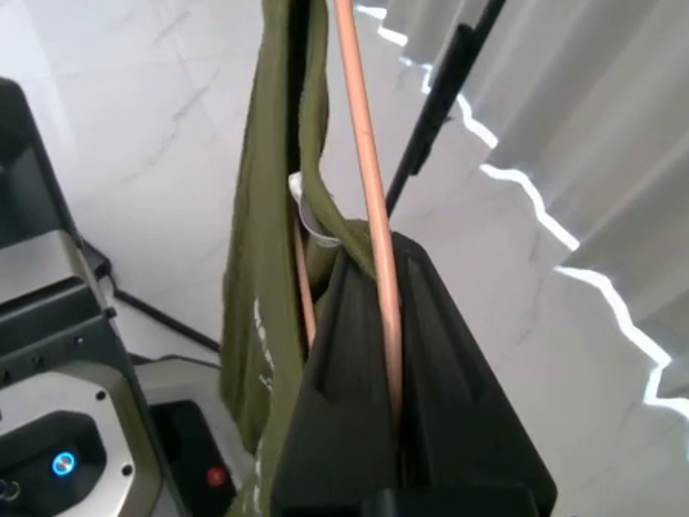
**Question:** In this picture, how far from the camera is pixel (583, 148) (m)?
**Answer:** 1.368 metres

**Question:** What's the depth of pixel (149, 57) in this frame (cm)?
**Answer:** 157.2 centimetres

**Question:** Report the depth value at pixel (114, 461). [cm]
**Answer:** 35.8 centimetres

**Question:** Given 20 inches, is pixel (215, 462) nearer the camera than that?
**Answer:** no

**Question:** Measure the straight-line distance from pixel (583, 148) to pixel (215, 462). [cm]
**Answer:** 121.2 centimetres

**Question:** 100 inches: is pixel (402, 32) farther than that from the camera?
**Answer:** no

